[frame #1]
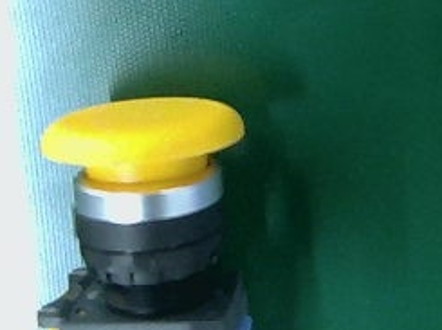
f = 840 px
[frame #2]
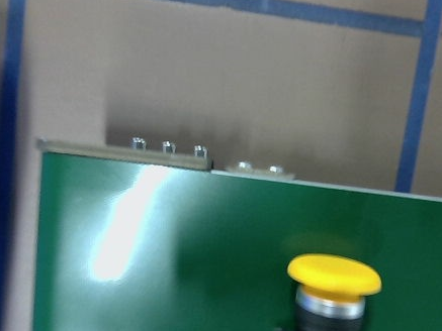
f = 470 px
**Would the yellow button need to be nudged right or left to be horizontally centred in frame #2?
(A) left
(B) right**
A

